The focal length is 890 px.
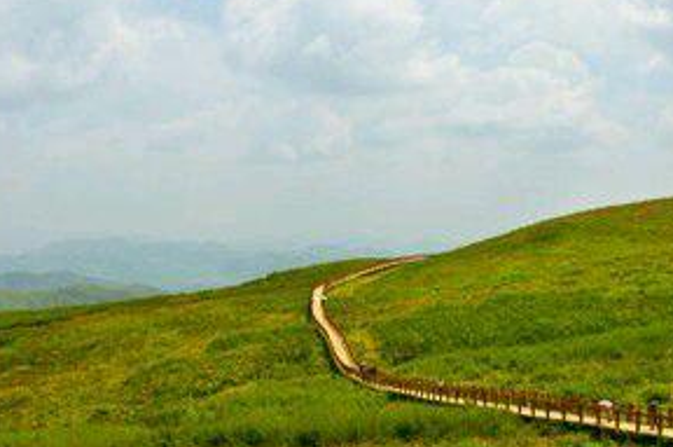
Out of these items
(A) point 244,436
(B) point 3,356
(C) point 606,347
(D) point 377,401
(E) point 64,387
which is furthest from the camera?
(B) point 3,356

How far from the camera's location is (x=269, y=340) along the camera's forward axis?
6790 centimetres

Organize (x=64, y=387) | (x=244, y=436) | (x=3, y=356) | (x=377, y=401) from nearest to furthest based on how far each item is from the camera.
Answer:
1. (x=244, y=436)
2. (x=377, y=401)
3. (x=64, y=387)
4. (x=3, y=356)

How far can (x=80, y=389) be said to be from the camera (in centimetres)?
6168

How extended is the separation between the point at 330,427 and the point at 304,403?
8.53m

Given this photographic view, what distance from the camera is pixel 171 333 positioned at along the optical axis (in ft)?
253

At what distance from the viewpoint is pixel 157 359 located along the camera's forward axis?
67750mm

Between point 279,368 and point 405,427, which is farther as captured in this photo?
point 279,368

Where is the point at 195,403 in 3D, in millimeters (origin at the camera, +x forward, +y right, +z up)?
(49882, -7874, -10121)

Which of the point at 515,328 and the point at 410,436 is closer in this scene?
the point at 410,436

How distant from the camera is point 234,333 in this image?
72300 mm

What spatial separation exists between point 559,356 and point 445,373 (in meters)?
7.13

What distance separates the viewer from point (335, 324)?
71576 mm

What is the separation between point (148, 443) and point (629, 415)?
18.7 meters

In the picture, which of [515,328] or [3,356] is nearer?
[515,328]

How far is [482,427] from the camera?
117ft

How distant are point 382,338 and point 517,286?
50.3ft

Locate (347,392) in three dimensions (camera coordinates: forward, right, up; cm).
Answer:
(4618, 58, -883)

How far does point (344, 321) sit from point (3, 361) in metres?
29.5

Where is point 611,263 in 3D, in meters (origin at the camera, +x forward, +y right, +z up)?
(78.46, 24.63, -3.62)

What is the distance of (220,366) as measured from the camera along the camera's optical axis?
61.7 m

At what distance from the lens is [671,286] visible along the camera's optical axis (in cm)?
6729

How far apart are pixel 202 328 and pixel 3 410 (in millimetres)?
21310
